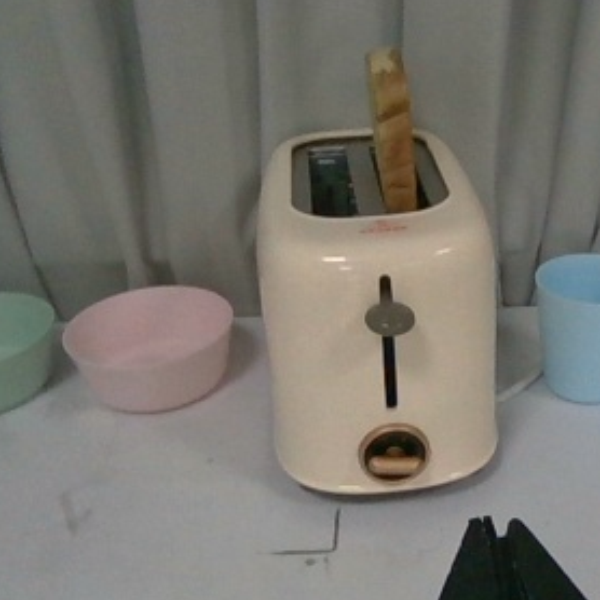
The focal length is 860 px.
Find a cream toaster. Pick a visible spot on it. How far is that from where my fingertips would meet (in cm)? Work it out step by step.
Where the fingertips would meet: pixel (459, 536), depth ≈ 10.0 cm
Cream toaster: pixel (378, 301), depth ≈ 43.7 cm
Ahead = object depth - fingertip depth = 43.7 - 10.0 = 33.7 cm
Right of the fingertips ≈ -1.4 cm
Down from the fingertips ≈ -4.4 cm
Straight-line distance = √(ahead² + right² + down²) = √(33.7² + (-1.4)² + (-4.4)²) = 34.0 cm
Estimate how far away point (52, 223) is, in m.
0.645
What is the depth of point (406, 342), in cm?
44.7
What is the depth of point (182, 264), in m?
0.662
